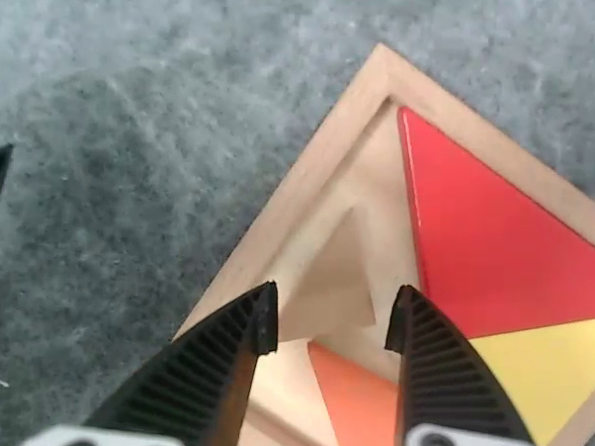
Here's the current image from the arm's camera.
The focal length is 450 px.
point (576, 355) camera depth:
13.2 centimetres
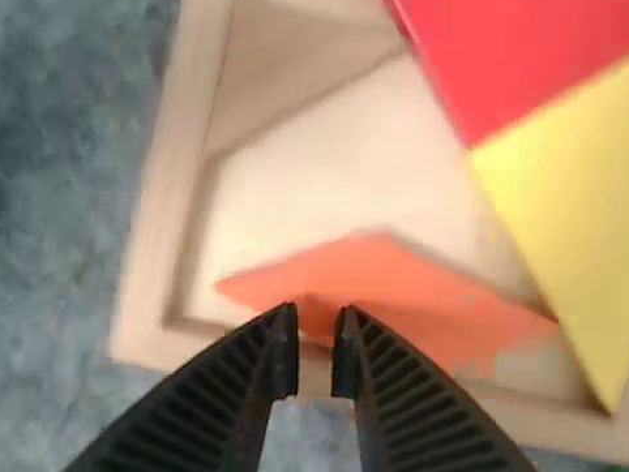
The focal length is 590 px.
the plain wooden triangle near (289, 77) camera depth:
12.1 centimetres
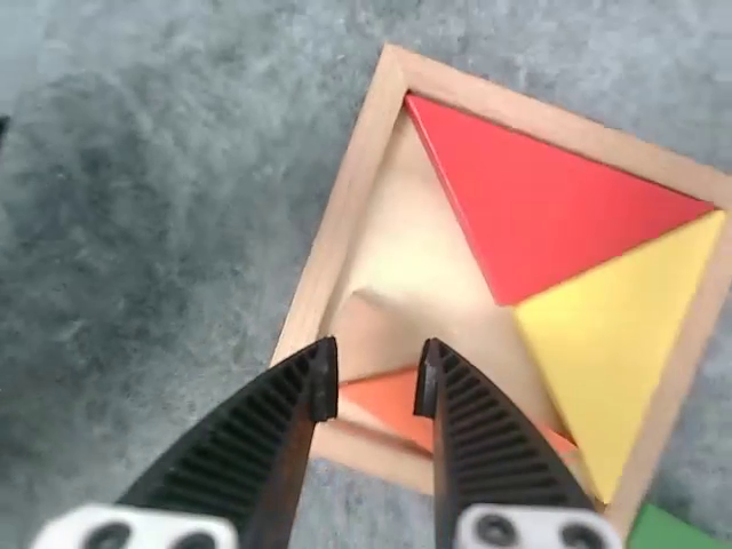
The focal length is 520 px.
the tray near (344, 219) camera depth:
15.4 centimetres
